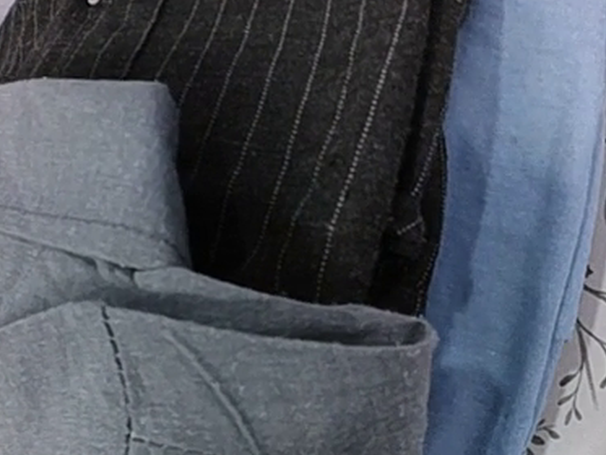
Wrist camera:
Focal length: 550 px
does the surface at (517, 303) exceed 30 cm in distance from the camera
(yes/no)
No
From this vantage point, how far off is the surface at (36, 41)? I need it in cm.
20 cm
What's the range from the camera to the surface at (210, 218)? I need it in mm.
127 mm
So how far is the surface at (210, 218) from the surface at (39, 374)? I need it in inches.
2 in
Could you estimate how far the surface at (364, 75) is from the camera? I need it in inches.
4 in
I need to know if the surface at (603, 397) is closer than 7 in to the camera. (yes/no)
Yes
